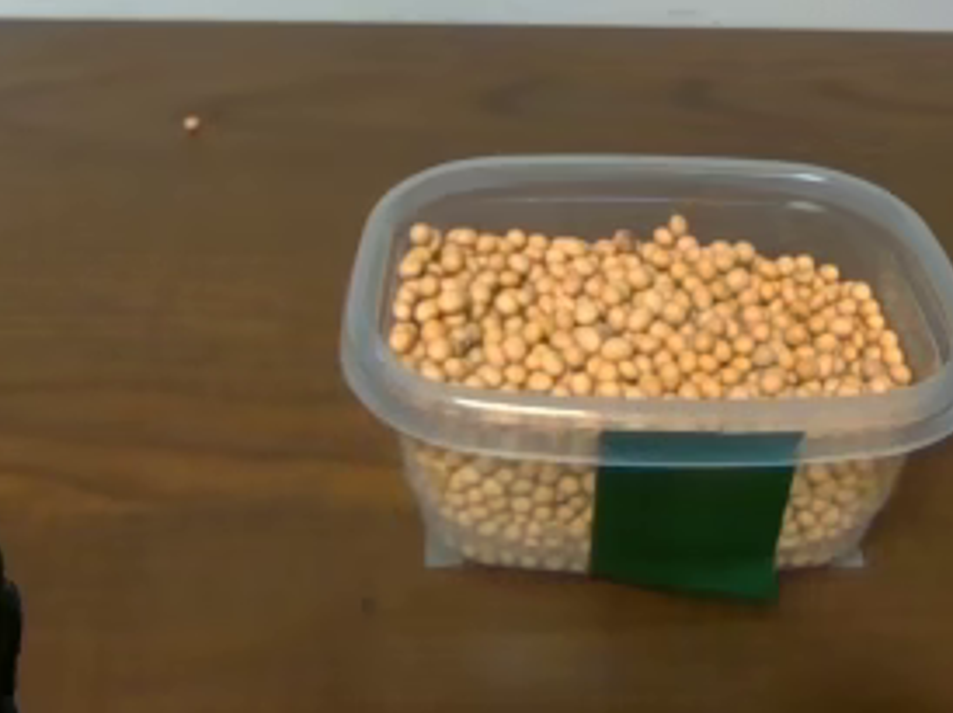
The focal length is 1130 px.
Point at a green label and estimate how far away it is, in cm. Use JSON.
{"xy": [690, 488], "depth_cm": 26.2}
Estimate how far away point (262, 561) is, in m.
0.302
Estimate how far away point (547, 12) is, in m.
0.614
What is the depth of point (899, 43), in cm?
60.7
